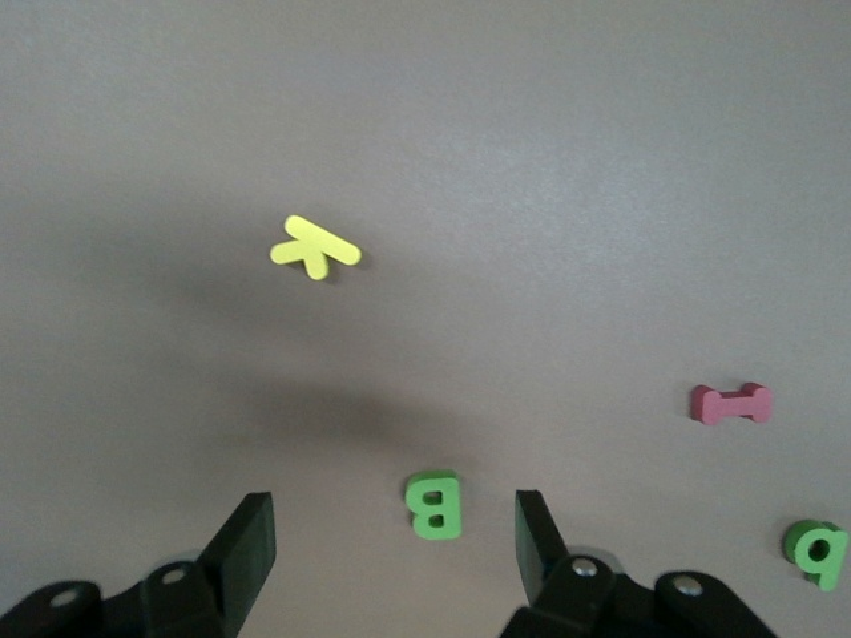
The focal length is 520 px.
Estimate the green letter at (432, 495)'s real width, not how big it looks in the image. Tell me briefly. Side to side, the width of the green letter at (432, 495) is about 2.4 cm.
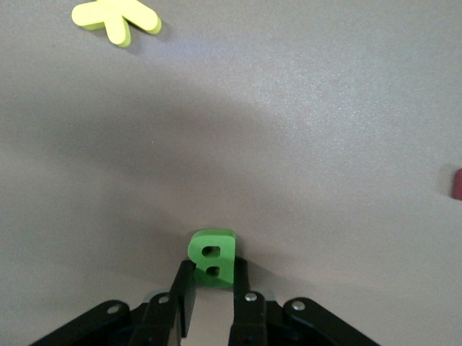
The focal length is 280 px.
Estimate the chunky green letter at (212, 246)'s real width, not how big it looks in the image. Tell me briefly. Side to side, the width of the chunky green letter at (212, 246) is about 2.3 cm.
